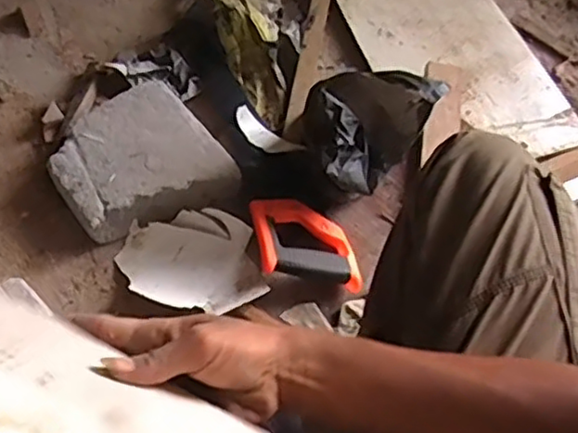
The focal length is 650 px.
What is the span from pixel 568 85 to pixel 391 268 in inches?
24.27

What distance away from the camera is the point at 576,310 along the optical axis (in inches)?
20.47

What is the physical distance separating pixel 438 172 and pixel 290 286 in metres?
0.27

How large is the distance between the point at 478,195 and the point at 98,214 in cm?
44.3

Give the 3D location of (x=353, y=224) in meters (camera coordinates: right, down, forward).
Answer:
(0.083, 0.010, 0.882)

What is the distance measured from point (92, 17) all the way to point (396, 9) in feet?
1.60

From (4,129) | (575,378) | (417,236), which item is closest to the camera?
(575,378)

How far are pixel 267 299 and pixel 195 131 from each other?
238 millimetres

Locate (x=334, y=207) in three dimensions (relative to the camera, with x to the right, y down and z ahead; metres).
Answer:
(0.059, -0.013, 0.882)

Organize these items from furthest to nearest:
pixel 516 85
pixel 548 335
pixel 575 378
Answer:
1. pixel 516 85
2. pixel 548 335
3. pixel 575 378

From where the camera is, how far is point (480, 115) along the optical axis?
1.00 meters

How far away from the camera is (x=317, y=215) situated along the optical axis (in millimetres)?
847

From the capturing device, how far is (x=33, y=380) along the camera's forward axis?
0.36m

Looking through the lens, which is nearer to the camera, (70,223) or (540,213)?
(540,213)

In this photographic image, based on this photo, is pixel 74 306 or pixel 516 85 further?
pixel 516 85

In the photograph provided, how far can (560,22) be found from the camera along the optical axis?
3.682 feet

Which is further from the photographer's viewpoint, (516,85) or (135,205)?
(516,85)

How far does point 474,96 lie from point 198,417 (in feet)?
2.50

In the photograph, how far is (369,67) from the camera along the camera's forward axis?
1.00 metres

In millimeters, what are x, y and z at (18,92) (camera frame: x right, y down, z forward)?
(-391, -179, 899)

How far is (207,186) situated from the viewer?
0.82 metres

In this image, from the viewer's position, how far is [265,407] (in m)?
0.43

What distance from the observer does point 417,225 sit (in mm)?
609
